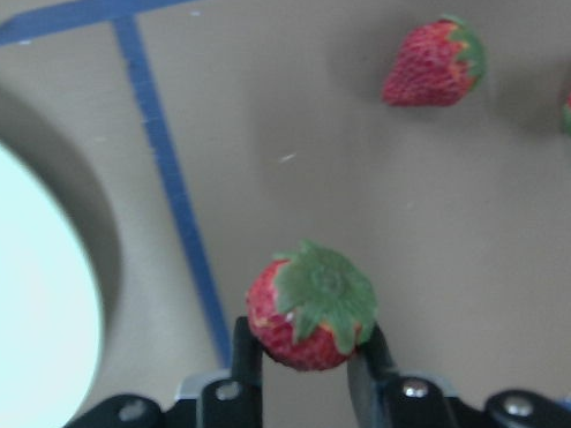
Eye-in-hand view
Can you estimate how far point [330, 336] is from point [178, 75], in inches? 5.2 inches
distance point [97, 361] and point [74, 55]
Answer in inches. 5.0 inches
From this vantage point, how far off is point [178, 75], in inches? 8.4 inches
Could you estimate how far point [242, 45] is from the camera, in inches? 8.3 inches
